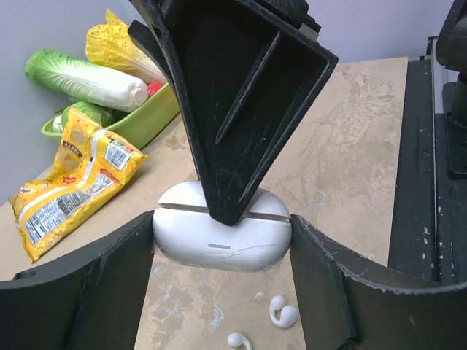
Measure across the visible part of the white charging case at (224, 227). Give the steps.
Physical span: about 6.3 cm
Opposite edges: (153, 219), (290, 235)
Span in the image = sqrt((290 - 153)^2 + (235 - 219)^2) = 138 px
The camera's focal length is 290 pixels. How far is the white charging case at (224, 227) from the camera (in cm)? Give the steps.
Depth = focal length * physical span / span in the image = 290 * 6.3 / 138 = 13.2 cm
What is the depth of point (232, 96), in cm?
11.2
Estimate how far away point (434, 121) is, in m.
0.389
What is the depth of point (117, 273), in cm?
9.9
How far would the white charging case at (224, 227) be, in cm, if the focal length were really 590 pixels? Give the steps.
Depth = focal length * physical span / span in the image = 590 * 6.3 / 138 = 26.9 cm
